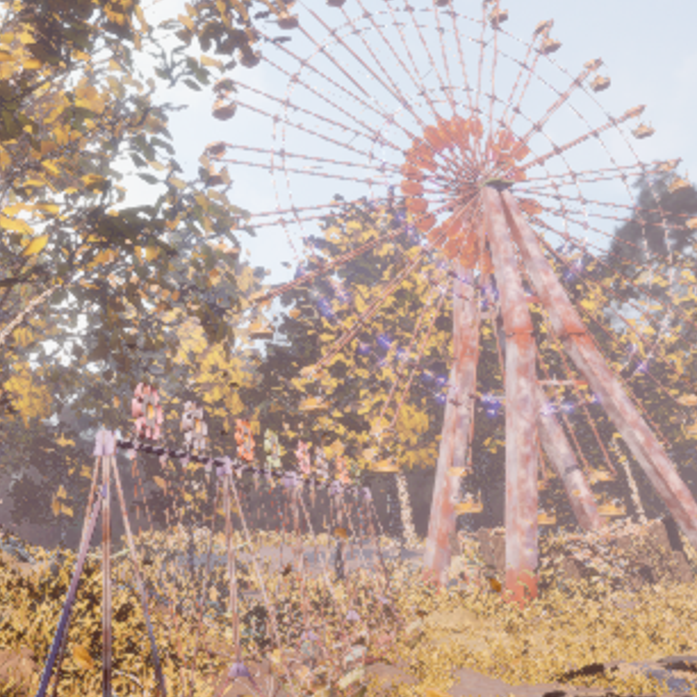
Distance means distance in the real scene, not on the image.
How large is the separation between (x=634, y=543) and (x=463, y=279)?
1858 centimetres

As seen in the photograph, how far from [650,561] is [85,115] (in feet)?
143

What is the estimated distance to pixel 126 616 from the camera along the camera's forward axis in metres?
26.3

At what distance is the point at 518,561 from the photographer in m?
44.9

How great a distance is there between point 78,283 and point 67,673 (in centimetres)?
1349

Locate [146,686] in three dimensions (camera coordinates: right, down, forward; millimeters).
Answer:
(-5678, 8931, 21117)

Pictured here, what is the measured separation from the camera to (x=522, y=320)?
5137cm

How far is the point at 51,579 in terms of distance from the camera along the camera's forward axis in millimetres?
23224

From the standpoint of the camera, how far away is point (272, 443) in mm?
23224

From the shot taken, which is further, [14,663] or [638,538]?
[638,538]

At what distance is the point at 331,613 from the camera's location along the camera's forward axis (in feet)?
142

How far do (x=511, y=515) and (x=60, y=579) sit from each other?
95.6 ft

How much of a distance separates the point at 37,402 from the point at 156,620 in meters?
33.5

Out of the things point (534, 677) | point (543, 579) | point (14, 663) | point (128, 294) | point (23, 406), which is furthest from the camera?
point (23, 406)

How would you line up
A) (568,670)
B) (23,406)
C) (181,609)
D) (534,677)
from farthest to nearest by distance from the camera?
(23,406)
(181,609)
(568,670)
(534,677)

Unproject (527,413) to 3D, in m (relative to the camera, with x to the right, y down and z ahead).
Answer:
(10.08, 3.28, 48.63)

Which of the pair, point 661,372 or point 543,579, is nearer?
point 543,579

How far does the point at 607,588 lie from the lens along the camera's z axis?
43.4 metres

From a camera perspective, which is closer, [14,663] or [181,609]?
[14,663]

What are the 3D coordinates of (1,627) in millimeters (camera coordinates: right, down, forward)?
(-9845, 7713, 20714)

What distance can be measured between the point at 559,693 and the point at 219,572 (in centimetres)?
4453

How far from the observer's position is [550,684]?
2516 cm

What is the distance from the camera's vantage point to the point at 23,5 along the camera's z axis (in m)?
19.5
